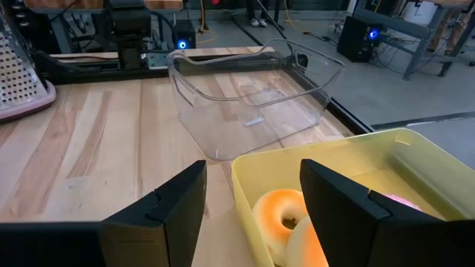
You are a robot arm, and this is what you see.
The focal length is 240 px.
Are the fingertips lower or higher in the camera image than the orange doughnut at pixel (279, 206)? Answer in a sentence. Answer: The fingertips are higher in the camera image.
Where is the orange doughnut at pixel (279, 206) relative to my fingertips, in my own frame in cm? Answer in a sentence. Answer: Relative to the jaws and in their own frame, the orange doughnut at pixel (279, 206) is 3cm right, 11cm down and 11cm forward.
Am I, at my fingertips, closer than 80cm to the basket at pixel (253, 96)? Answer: yes
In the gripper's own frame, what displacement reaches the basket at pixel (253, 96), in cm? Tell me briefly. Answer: It's 2cm right, 5cm down and 40cm forward in the gripper's frame.
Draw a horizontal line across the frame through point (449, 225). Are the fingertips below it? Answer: No.
